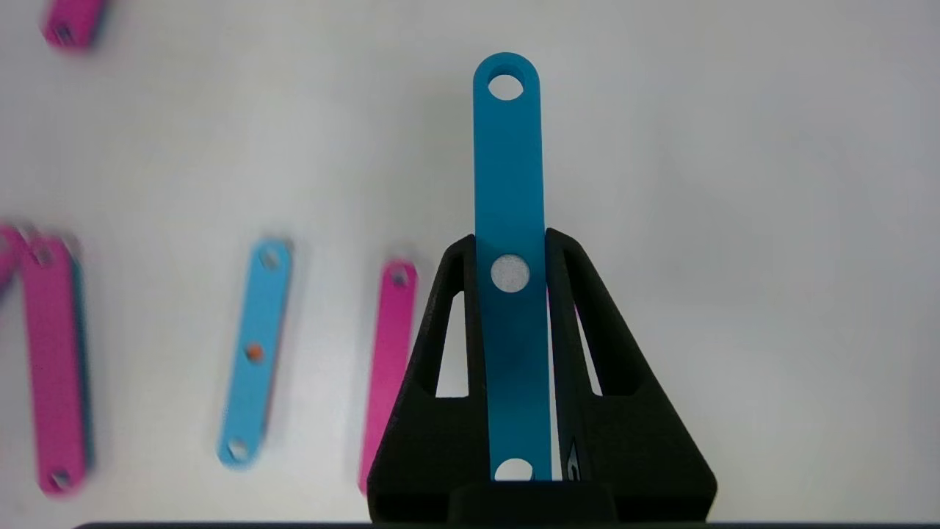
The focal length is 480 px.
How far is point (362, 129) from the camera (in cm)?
27.5
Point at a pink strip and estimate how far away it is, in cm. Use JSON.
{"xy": [44, 265], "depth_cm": 23.7}
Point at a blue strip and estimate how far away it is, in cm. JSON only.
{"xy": [269, 272], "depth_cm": 25.4}
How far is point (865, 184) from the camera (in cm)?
32.8
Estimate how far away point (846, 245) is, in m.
0.324
